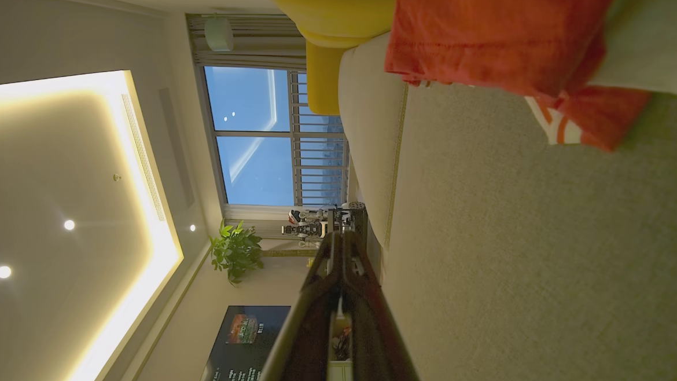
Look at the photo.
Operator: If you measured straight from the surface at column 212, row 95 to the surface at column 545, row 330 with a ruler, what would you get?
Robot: about 452 cm
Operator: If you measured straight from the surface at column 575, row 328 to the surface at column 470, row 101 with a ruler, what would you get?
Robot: about 17 cm
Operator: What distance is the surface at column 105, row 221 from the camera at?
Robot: about 249 cm
